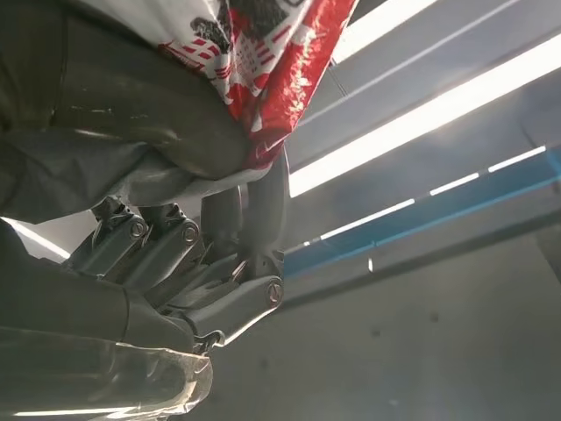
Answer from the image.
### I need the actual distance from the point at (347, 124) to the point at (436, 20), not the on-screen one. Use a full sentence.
The direct distance between the point at (347, 124) and the point at (436, 20) works out to 2.5 ft.

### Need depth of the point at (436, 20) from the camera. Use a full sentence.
The distance from the camera to the point at (436, 20) is 7.3 ft.

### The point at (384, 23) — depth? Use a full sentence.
The distance from the camera to the point at (384, 23) comes out to 7.7 ft.

